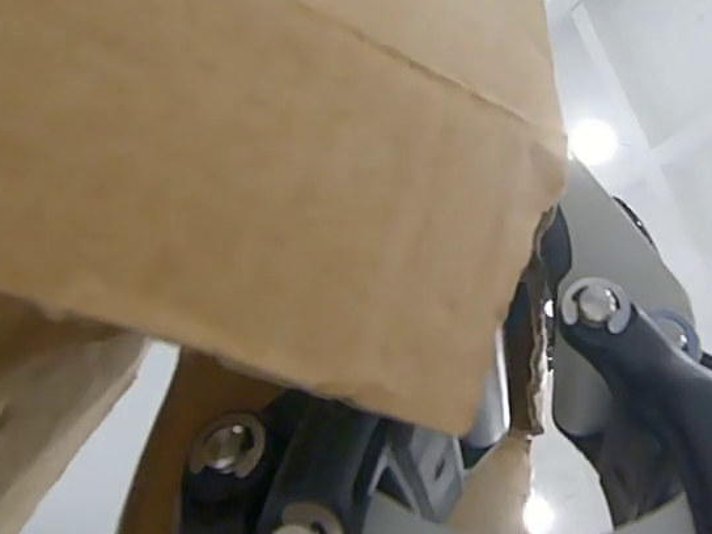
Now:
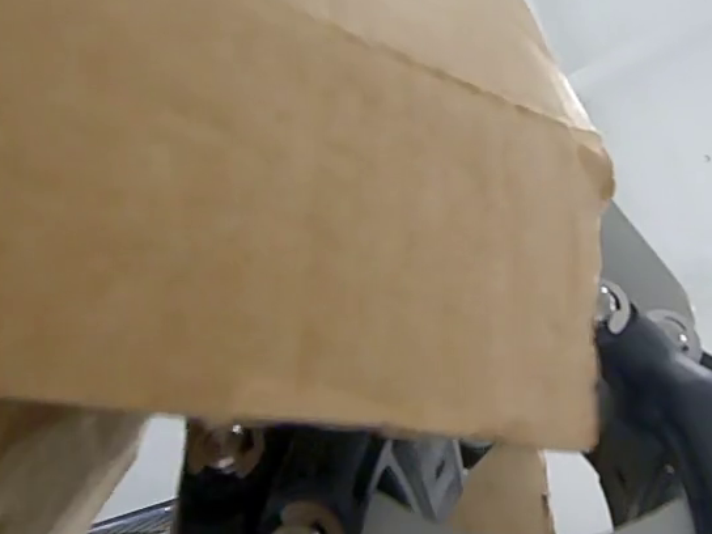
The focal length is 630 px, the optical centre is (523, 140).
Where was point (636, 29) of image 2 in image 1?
out of view
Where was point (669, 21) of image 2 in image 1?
out of view
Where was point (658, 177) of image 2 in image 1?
out of view
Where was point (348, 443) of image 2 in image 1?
on the gripper
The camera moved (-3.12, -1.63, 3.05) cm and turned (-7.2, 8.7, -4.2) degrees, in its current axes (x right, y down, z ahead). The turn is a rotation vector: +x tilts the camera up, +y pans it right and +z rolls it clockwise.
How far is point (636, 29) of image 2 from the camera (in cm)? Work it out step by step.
Match in image 1: out of view, so can't triangulate
Depth by eye ≈ 439.5 cm
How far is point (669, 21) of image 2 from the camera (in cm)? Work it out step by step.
Match in image 1: out of view, so can't triangulate
Depth by eye ≈ 421.1 cm
